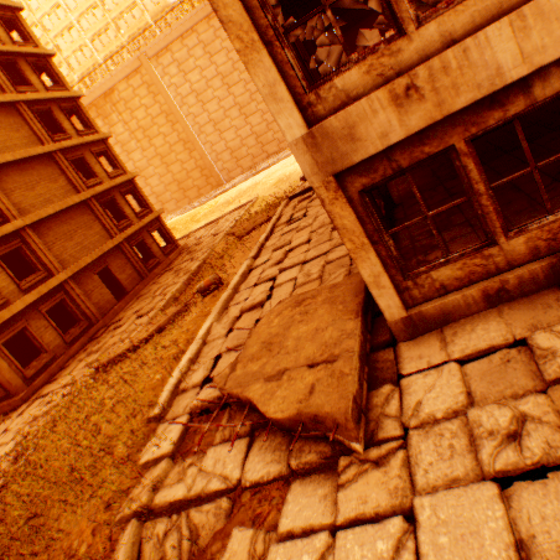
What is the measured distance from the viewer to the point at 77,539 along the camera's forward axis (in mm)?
7313

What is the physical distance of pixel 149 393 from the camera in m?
9.21

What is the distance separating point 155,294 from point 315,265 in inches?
516

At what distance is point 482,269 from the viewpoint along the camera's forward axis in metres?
5.54

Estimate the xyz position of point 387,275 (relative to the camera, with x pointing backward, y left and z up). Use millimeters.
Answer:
(-5814, -1598, 92)

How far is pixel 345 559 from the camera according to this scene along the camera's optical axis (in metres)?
3.97

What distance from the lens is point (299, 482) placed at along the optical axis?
5.23m

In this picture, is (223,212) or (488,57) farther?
(223,212)

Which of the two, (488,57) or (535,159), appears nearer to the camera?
(488,57)

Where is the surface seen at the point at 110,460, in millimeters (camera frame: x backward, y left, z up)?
(-8166, 3200, -3374)

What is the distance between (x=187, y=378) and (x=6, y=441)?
8758mm

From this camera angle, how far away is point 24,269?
20701 millimetres

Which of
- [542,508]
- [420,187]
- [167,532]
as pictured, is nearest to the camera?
[542,508]

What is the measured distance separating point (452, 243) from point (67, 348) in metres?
18.5

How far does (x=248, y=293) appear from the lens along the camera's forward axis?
11.9 meters

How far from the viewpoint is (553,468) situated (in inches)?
140

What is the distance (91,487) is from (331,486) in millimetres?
4917

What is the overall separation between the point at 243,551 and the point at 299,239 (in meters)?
9.99

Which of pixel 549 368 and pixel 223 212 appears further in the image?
pixel 223 212

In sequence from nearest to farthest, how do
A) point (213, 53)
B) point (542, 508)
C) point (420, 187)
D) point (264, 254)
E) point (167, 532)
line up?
point (542, 508) → point (167, 532) → point (420, 187) → point (264, 254) → point (213, 53)

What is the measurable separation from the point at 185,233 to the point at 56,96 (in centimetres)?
1650

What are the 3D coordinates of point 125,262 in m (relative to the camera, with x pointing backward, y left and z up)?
(-24.76, 9.35, 1.25)

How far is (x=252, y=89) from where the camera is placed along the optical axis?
46435 mm
